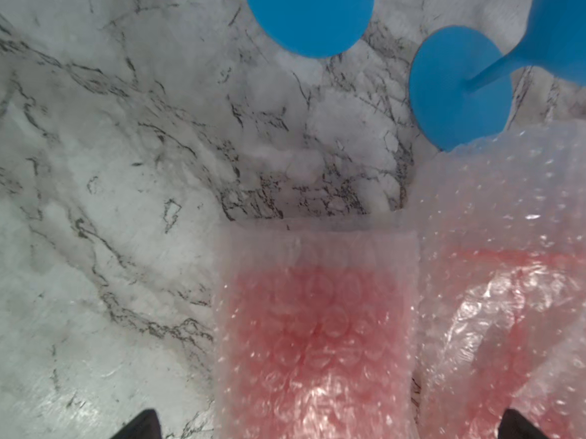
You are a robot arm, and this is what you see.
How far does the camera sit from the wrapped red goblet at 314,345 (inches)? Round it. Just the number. 4
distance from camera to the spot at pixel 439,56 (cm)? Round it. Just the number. 21
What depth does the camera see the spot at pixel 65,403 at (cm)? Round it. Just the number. 17
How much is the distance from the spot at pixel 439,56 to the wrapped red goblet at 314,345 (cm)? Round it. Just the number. 19
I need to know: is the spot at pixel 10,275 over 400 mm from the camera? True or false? false
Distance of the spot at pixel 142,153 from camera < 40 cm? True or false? true
